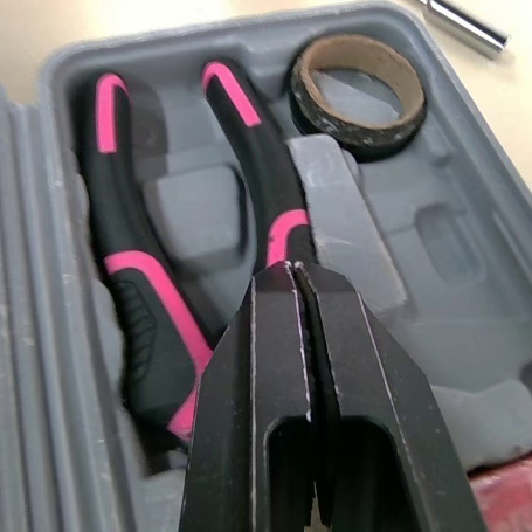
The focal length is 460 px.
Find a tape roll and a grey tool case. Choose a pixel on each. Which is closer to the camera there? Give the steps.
Tape roll: at (361, 53), depth ≈ 14.4 cm
Grey tool case: at (6, 432), depth ≈ 8.5 cm
Compare the depths: 8.5 < 14.4
Closer: grey tool case
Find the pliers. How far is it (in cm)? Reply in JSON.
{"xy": [170, 350], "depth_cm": 9.6}
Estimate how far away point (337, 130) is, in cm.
13.1
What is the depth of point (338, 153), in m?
0.129
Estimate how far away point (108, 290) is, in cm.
10.1
